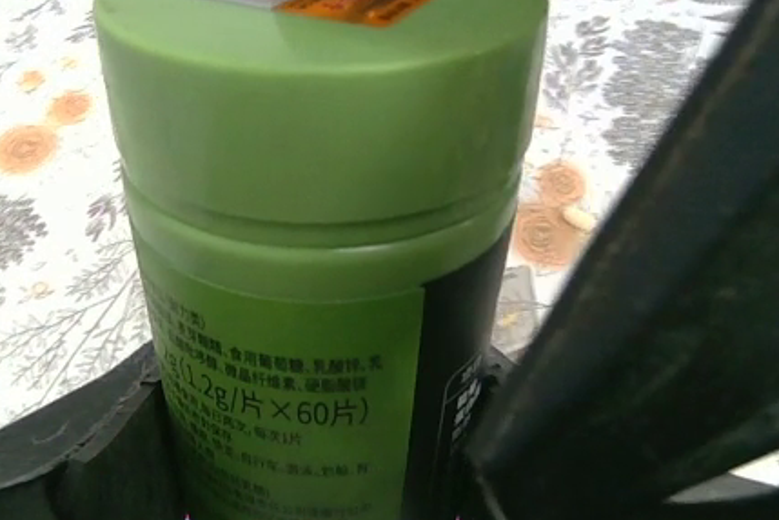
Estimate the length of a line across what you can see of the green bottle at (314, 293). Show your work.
Physical span ≈ 4.4 cm
Edge pixels: (151, 323), (504, 260)
Apparent span = √((504 − 151)² + (323 − 260)²) = 359 px
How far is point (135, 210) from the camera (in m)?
0.080
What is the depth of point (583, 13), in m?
0.515
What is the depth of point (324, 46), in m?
0.063
